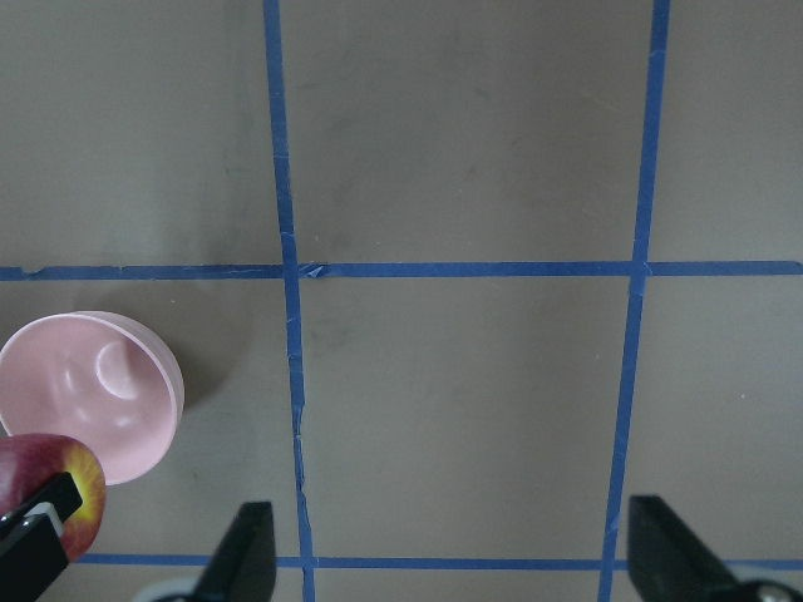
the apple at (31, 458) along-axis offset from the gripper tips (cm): 13
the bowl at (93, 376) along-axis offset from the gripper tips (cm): 26
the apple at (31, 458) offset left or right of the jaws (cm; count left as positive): 20
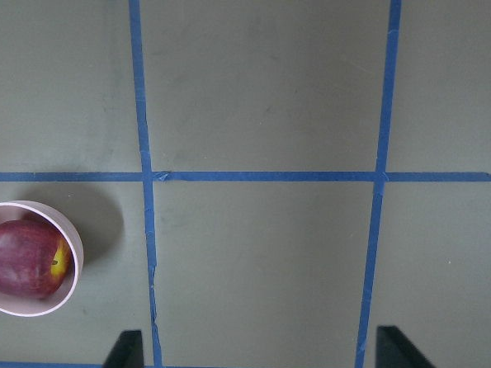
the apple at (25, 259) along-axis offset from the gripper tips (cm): 19
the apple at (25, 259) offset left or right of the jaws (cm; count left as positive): 20
